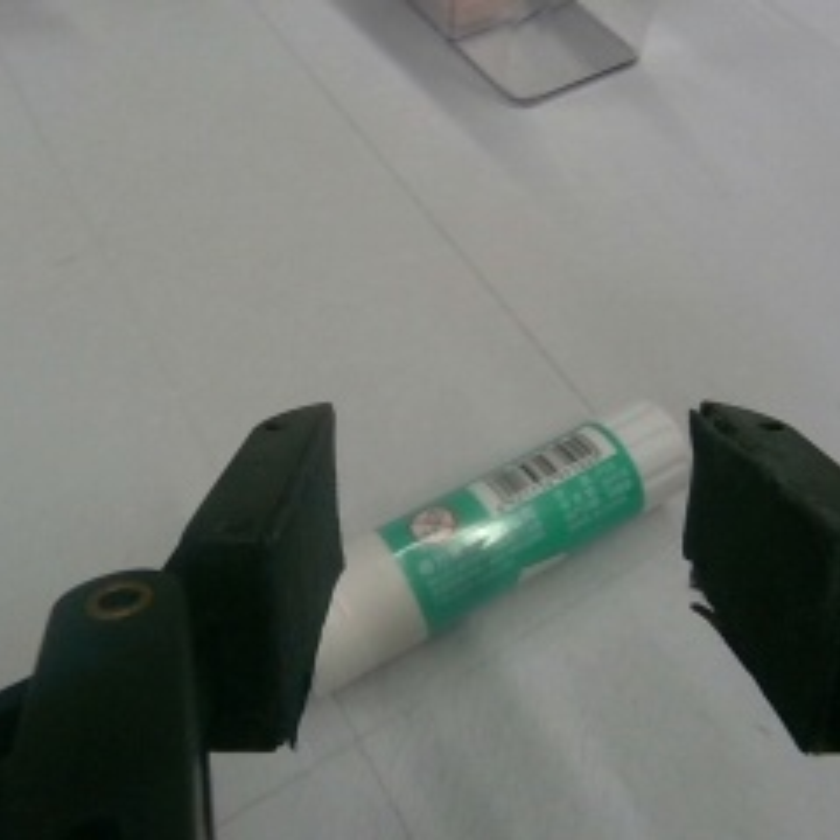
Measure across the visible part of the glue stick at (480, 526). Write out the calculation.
Actual size ≈ 2.4 cm
Edges: (459, 487), (512, 585)
Size in pixels = √((512 - 459)² + (585 - 487)²) = 111 px
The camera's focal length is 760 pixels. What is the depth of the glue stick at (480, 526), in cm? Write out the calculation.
Depth = focal length · actual size / size in pixels = 760 · 2.4 / 111 = 16.4 cm
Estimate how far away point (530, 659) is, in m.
0.170
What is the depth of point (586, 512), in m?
0.164
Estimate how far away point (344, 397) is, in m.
0.202
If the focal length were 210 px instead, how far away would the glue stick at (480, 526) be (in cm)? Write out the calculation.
Depth = focal length · actual size / size in pixels = 210 · 2.4 / 111 = 4.5 cm
